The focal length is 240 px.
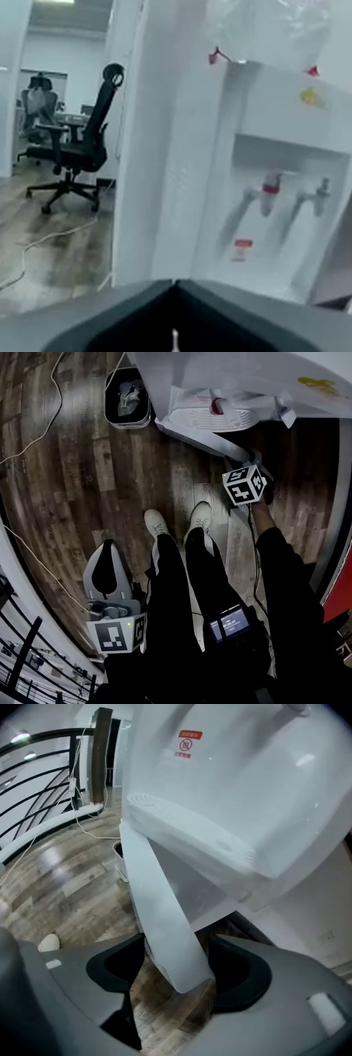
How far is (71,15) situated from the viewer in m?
2.346

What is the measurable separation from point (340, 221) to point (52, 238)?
1.369 meters

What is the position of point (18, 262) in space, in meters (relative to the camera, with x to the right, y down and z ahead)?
(-0.745, 0.426, 1.004)

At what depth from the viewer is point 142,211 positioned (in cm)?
62.6

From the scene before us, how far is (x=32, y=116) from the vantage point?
261.6 cm

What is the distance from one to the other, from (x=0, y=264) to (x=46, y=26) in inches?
111.74

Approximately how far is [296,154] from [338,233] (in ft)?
0.613

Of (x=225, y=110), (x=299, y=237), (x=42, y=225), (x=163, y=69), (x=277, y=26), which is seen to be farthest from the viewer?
(x=42, y=225)

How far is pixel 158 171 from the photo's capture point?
0.602 meters

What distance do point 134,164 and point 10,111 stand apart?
2.172 m

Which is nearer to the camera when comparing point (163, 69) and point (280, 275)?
point (280, 275)

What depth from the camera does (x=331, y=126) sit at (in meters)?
0.344

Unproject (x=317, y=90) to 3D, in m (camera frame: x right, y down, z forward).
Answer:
(0.212, -0.124, 0.321)

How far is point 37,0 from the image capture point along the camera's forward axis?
6.782ft

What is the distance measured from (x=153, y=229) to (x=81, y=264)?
27.48 inches

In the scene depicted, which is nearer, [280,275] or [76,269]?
[280,275]

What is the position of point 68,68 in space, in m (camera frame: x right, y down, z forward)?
(-1.469, -1.466, 2.942)

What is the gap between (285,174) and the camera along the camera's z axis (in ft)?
1.235

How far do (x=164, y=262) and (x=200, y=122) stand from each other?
12.06 inches

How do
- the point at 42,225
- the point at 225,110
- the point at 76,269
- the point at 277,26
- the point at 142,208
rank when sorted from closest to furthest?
the point at 225,110 < the point at 277,26 < the point at 142,208 < the point at 76,269 < the point at 42,225

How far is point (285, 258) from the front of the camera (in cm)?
42.9

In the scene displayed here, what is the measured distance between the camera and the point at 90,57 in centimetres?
298.8

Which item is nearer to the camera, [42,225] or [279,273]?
[279,273]
